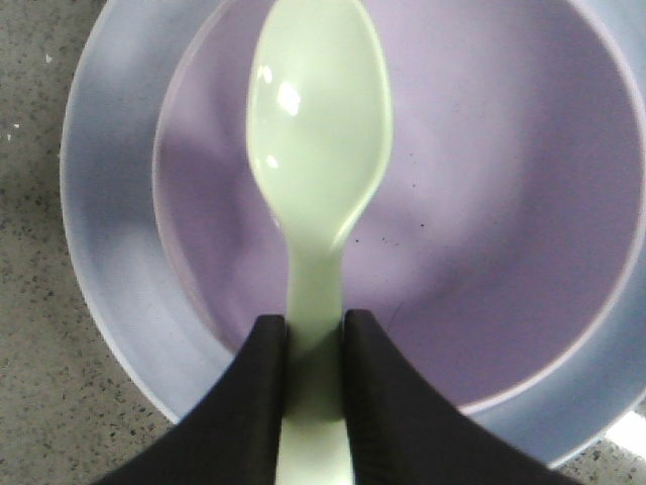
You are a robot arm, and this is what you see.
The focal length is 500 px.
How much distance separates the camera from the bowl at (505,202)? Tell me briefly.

About 17.8cm.

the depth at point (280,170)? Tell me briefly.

Depth: 12.6cm.

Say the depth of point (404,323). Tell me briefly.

18.1cm.

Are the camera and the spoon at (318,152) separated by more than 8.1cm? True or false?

True.

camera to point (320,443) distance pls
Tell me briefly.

Close to 10.3cm.

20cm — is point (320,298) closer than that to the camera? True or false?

True.

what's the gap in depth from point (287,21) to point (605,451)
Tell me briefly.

Something like 6.1cm.

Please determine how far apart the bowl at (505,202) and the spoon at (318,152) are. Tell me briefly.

Just about 8.5cm.

